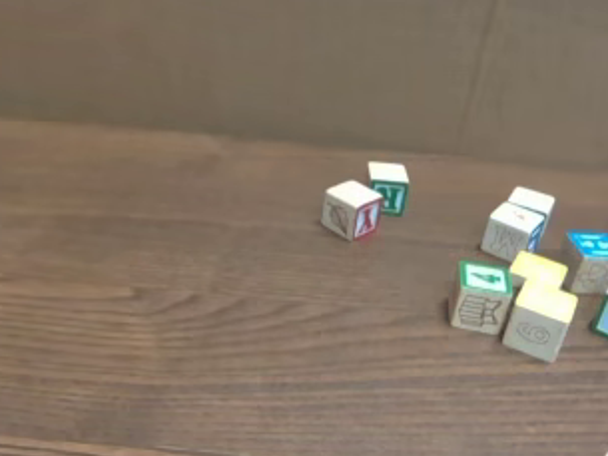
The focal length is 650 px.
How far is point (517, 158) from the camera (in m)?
0.620
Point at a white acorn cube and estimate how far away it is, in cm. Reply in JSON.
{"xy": [351, 202], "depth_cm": 46.0}
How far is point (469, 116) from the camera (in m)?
0.603
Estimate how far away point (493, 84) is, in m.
0.586
